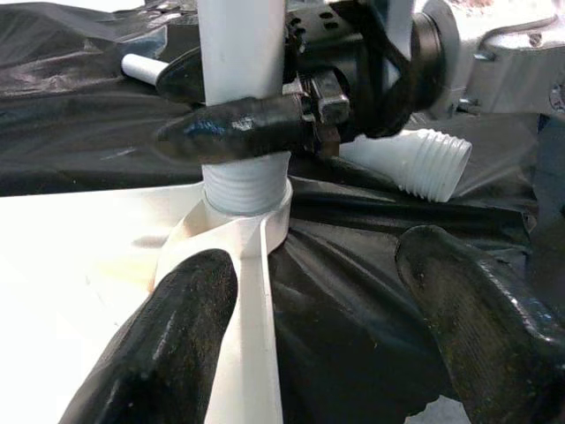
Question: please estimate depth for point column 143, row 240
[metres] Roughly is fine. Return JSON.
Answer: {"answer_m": 0.23}

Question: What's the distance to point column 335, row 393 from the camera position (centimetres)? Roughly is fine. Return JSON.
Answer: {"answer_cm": 17}

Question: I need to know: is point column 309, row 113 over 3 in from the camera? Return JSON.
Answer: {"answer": true}

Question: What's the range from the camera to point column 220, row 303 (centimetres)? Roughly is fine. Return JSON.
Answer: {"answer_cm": 9}

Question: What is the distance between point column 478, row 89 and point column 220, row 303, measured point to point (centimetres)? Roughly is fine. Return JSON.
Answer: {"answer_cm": 17}

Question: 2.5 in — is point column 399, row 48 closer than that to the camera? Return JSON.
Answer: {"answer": false}

